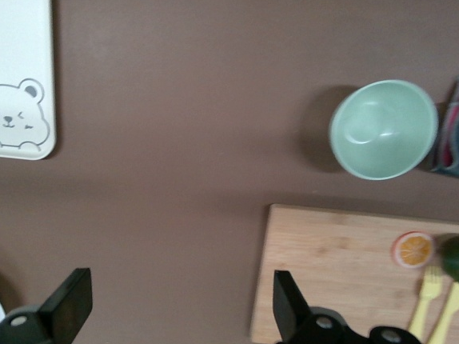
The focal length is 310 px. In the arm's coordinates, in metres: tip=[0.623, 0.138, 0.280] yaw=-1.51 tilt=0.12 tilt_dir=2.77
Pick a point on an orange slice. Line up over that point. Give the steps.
Orange slice: pixel (414, 247)
Where the gripper would land: (206, 161)
Gap right in the image ≈ 0.300 m
Gap up in the image ≈ -0.124 m
Image right, in the arm's axes = (cos(yaw), sin(yaw)) = (cos(-1.51), sin(-1.51)) = (0.061, -0.998)
Image up, in the arm's axes = (-sin(yaw), cos(yaw)) = (0.998, 0.061)
Move = gap right × image right + gap up × image up = 0.300 × (0.061, -0.998) + (-0.124) × (0.998, 0.061) = (-0.105, -0.307) m
New position = tip + move = (0.623, 0.138) + (-0.105, -0.307) = (0.518, -0.169) m
Distance to move = √((-0.105)² + (-0.307)²) = 0.324 m
Lined up to begin with (within 0.02 m)? 0.324 ≥ 0.02, so no
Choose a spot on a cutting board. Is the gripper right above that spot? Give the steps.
Cutting board: pixel (334, 251)
Where the gripper would land: (206, 161)
Gap right in the image ≈ 0.188 m
Gap up in the image ≈ -0.134 m
Image right, in the arm's axes = (cos(yaw), sin(yaw)) = (cos(-1.51), sin(-1.51)) = (0.061, -0.998)
Image up, in the arm's axes = (-sin(yaw), cos(yaw)) = (0.998, 0.061)
Move = gap right × image right + gap up × image up = 0.188 × (0.061, -0.998) + (-0.134) × (0.998, 0.061) = (-0.122, -0.196) m
New position = tip + move = (0.623, 0.138) + (-0.122, -0.196) = (0.501, -0.058) m
Distance to move = √((-0.122)² + (-0.196)²) = 0.231 m
Lined up (within 0.02 m)? 0.231 ≥ 0.02, so no
